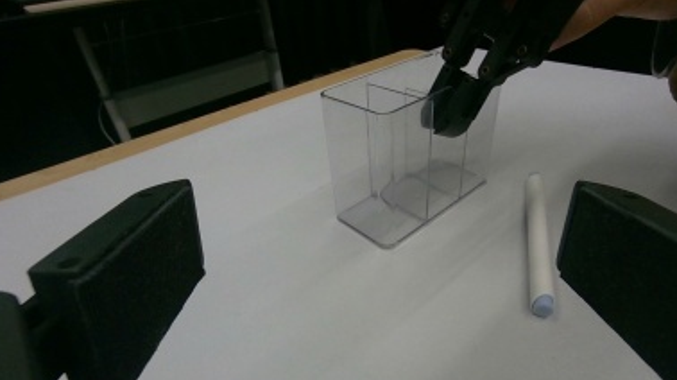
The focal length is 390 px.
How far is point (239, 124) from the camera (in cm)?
49.2
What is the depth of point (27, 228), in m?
0.349
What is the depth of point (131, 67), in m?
1.825
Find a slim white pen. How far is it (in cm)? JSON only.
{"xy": [539, 257], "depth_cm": 24.5}
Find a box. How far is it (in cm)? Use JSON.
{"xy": [405, 171], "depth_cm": 25.2}
